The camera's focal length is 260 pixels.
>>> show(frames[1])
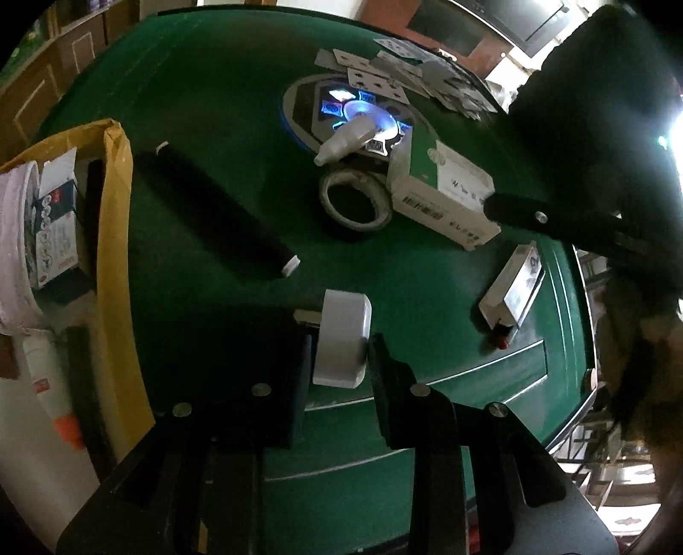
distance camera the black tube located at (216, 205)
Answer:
Looks like 159 millimeters.
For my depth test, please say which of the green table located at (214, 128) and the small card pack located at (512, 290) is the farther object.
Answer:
The small card pack is further.
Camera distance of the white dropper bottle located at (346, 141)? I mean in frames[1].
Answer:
Estimated at 182 millimeters.
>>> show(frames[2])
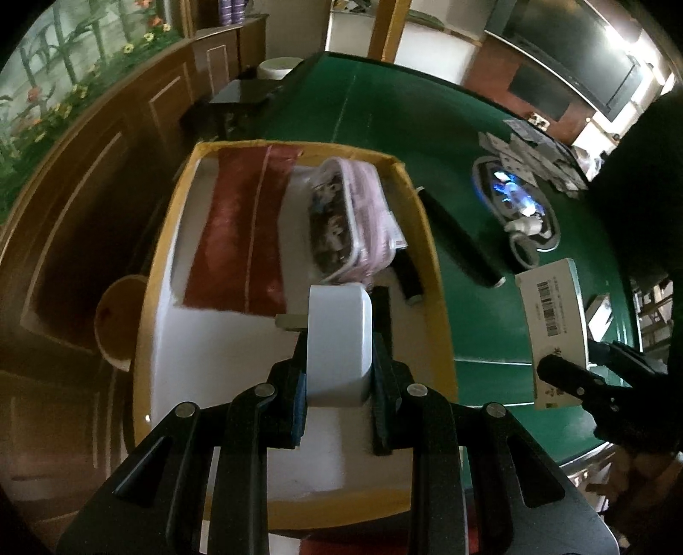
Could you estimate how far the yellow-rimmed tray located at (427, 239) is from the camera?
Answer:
It's roughly 220 millimeters from the lens.
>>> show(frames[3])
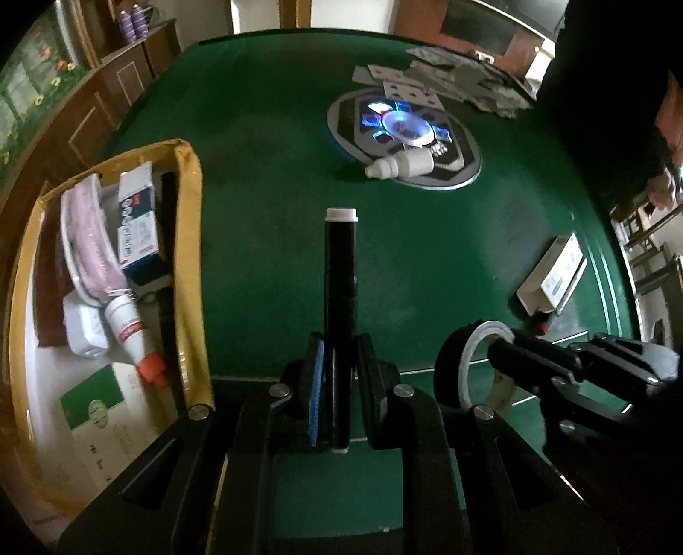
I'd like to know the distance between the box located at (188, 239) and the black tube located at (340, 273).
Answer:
Approximately 125 millimeters.
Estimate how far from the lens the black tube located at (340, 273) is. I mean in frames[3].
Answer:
About 110 millimeters from the camera.
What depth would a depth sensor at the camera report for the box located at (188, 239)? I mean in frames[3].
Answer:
The camera is 165 millimeters from the box located at (188, 239).
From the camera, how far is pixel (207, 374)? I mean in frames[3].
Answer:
It's about 153 millimeters away.
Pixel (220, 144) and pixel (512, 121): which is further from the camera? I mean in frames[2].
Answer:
Pixel (512, 121) is the farther one.
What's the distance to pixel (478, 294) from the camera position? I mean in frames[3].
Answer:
The camera is 205 millimeters from pixel (478, 294).
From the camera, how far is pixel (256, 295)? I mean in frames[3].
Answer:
I'd estimate 189 millimeters.
